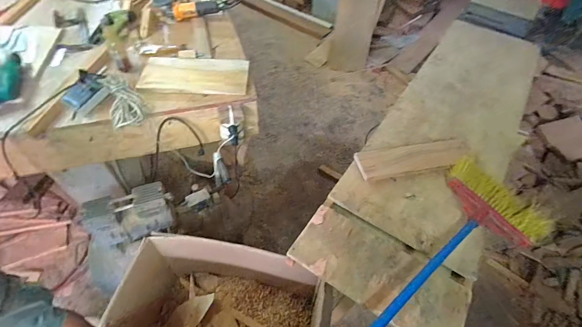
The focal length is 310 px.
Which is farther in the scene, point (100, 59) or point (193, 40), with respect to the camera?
point (193, 40)

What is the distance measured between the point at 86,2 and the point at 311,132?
1595mm

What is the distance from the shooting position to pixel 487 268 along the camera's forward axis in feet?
4.99

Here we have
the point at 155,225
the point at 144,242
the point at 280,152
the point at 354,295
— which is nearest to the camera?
the point at 354,295

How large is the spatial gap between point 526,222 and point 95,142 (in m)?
1.41

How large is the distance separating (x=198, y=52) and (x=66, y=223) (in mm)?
1203

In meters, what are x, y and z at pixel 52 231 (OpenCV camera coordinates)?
(-1.278, 0.364, 1.639)

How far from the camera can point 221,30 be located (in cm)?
144.7

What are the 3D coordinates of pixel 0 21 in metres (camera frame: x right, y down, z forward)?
(-1.334, -0.651, 1.402)

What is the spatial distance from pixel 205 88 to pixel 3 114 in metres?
0.68

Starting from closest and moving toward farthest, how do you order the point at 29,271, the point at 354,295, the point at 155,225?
1. the point at 354,295
2. the point at 155,225
3. the point at 29,271

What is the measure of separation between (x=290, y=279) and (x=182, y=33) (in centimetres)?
119.5

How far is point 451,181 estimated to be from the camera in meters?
0.88

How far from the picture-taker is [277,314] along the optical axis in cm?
118.6

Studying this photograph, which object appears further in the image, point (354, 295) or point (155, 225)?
point (155, 225)

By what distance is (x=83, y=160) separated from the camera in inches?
48.36

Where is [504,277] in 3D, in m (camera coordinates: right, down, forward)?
(1.036, 0.553, 1.481)

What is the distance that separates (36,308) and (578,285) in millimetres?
2220

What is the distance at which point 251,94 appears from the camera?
1198 millimetres

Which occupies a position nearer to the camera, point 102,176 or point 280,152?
point 102,176

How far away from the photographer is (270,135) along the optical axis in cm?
216.9

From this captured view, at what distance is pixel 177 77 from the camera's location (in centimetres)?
121.2

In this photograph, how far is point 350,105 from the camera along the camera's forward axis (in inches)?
92.79
